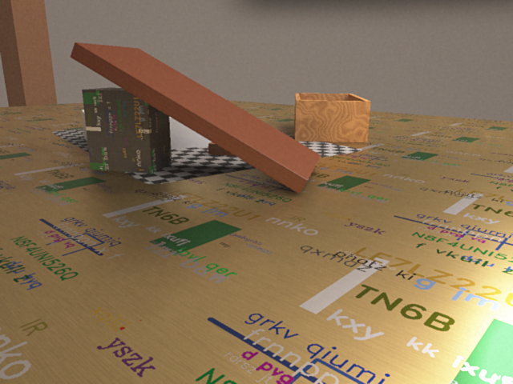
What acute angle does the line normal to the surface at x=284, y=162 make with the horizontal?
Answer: 63 degrees.
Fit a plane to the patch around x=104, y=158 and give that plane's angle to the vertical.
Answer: 0 degrees.
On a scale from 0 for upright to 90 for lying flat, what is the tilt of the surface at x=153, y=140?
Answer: 0 degrees.
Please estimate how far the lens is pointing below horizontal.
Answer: 16 degrees.
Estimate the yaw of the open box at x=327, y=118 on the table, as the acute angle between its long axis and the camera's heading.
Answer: 5 degrees.
